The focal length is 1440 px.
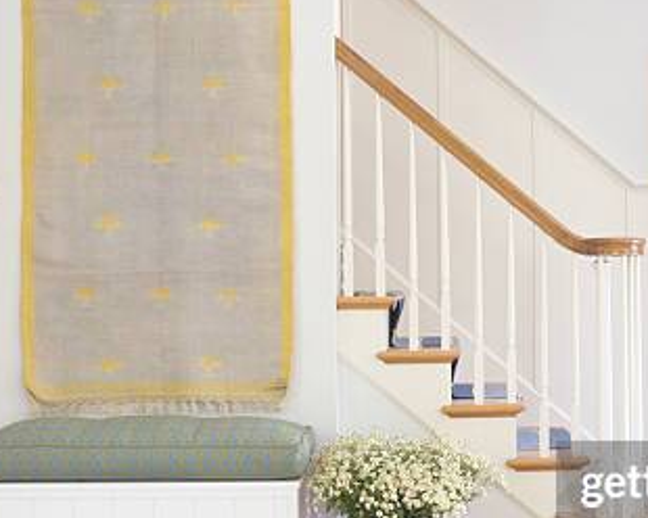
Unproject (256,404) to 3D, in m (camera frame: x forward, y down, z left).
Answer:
(5.05, 0.51, 0.24)

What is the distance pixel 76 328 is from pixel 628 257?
1.95m

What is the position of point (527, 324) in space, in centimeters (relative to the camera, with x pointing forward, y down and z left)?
(612, 28, -87)

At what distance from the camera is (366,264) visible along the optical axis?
239 inches

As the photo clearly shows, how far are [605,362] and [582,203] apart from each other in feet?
4.42

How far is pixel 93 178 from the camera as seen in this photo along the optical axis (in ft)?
16.7

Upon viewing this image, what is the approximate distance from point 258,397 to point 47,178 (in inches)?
41.6

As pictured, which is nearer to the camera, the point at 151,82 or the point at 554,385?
the point at 151,82

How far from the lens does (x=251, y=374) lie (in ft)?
16.5

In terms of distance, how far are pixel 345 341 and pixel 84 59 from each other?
1.33 meters

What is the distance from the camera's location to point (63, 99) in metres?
5.12

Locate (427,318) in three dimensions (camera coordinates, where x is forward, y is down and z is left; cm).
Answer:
(591, 24, -43)

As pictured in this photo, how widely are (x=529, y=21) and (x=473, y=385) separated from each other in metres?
1.76

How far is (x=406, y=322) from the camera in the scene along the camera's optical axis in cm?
599

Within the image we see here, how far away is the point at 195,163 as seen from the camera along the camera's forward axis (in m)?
5.05

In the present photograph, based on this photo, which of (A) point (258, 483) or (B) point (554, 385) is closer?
(A) point (258, 483)

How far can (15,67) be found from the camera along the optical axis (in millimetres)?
5155

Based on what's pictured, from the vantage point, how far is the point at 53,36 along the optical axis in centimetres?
513

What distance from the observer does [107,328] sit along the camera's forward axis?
5.08 m

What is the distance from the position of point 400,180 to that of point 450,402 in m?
1.26

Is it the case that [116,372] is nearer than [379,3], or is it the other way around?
[116,372]
